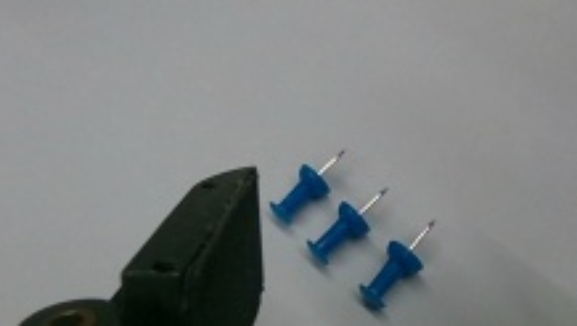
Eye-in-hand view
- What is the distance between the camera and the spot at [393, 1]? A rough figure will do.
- 17 centimetres.
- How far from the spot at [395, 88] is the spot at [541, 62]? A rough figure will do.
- 4 centimetres.
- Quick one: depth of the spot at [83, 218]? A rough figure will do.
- 15 centimetres.
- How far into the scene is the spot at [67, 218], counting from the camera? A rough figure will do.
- 15 centimetres.
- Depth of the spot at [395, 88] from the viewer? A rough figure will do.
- 15 centimetres.
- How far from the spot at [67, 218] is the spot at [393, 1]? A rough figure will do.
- 11 centimetres.
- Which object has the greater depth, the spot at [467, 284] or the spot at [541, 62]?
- The spot at [541, 62].
